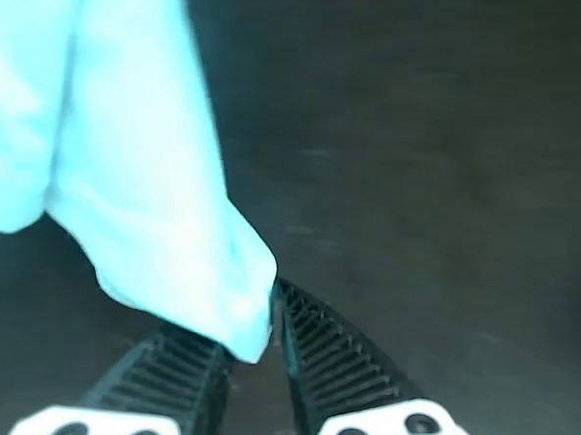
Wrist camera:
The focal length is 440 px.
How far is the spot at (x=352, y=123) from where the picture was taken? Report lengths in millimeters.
157
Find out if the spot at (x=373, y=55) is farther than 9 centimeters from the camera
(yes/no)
Yes.
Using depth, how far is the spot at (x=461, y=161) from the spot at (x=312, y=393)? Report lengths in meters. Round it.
0.11
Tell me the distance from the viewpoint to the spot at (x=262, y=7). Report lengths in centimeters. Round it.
15
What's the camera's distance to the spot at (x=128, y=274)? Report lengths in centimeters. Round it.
12
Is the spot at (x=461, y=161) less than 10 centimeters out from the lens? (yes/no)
No.
